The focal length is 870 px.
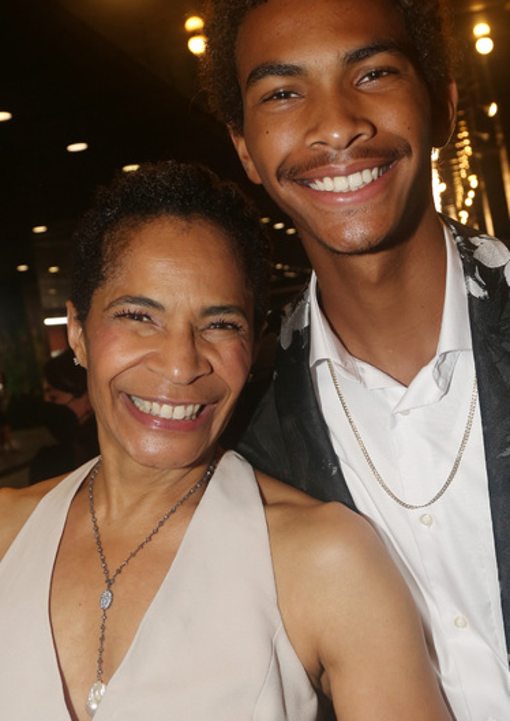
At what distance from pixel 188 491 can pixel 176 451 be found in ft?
0.42

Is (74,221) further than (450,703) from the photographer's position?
Yes

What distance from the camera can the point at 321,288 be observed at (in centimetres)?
168

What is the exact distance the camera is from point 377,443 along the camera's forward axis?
60.8 inches

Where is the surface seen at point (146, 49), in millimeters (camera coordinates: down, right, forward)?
(-2536, -884, 7427)

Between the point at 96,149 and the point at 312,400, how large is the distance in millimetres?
5748

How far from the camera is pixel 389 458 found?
1.53m

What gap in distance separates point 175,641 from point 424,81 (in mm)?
1156

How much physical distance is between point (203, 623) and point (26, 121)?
4935mm

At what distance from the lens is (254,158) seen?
1732 millimetres

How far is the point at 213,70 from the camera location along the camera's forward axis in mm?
2045

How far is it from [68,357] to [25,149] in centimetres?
225

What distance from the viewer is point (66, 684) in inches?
54.5

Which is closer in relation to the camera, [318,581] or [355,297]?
[318,581]

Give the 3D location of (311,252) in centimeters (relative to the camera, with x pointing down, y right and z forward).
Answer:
(-20, 11, 168)

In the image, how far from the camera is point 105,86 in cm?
609

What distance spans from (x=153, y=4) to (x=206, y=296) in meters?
6.12

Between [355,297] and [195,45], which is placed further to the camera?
[195,45]

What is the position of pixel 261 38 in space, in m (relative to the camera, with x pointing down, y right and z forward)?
(-0.61, 0.01, 1.71)

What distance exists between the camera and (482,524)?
4.61 ft

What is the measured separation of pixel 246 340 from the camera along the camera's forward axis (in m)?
1.54

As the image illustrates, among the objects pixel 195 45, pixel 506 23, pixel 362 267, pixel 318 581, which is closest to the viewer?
pixel 318 581

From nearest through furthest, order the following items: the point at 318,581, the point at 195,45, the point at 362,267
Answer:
the point at 318,581 → the point at 362,267 → the point at 195,45
